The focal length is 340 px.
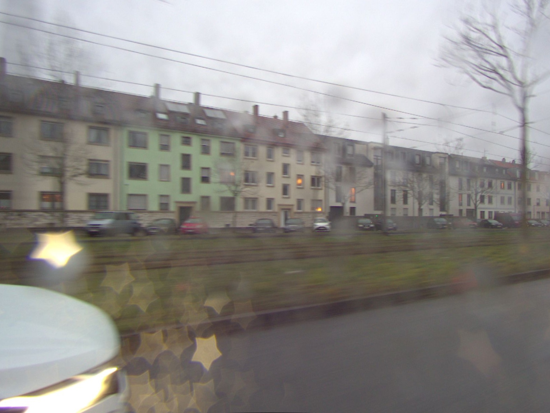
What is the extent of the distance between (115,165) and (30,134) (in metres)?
7.28

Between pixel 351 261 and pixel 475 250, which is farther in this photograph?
pixel 475 250

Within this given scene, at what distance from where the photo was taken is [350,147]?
5077 centimetres

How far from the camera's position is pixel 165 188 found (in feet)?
119

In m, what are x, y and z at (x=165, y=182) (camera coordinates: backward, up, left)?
(-36.18, 2.45, 11.73)

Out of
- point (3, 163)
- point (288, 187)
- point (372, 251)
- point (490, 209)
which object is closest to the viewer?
point (372, 251)

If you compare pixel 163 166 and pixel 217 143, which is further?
pixel 217 143

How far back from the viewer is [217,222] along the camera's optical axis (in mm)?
39194

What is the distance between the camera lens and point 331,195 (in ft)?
157

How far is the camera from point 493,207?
6959cm

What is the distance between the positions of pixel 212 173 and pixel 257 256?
3011 centimetres

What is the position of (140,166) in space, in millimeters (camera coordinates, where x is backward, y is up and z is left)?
(-39755, 4533, 15875)

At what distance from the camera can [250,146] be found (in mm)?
41670

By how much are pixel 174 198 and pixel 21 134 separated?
14391mm

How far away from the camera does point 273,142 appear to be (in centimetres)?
4321

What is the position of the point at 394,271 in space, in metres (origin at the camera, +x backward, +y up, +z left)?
(-7.26, -1.34, -2.55)

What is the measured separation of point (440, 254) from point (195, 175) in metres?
31.3

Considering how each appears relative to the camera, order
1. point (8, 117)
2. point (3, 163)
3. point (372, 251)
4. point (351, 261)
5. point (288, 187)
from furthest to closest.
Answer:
point (288, 187) > point (3, 163) > point (8, 117) > point (372, 251) > point (351, 261)

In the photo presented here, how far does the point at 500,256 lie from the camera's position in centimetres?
963

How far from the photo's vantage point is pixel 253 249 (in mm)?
11792

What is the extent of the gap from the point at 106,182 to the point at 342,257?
30.3 m

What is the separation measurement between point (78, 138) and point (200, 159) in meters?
12.0

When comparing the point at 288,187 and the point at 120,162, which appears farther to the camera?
the point at 288,187
